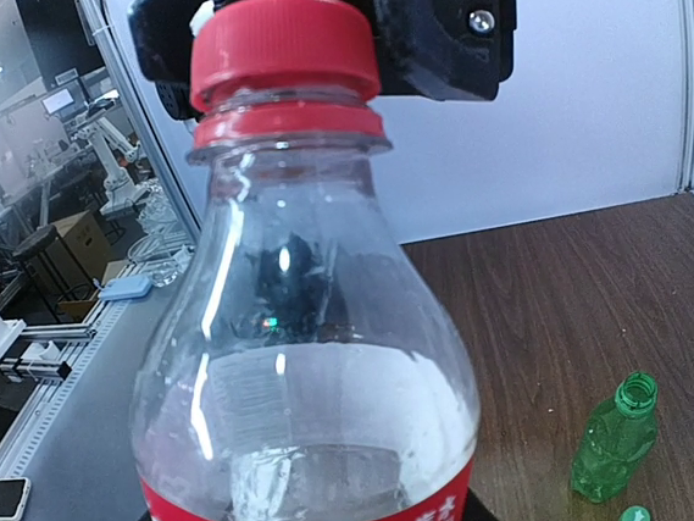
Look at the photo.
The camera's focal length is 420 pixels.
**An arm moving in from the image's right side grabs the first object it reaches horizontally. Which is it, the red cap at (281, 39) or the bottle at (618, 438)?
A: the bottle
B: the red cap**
A

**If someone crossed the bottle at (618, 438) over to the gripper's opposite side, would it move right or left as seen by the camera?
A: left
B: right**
A

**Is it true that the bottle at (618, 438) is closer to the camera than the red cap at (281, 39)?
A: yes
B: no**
B

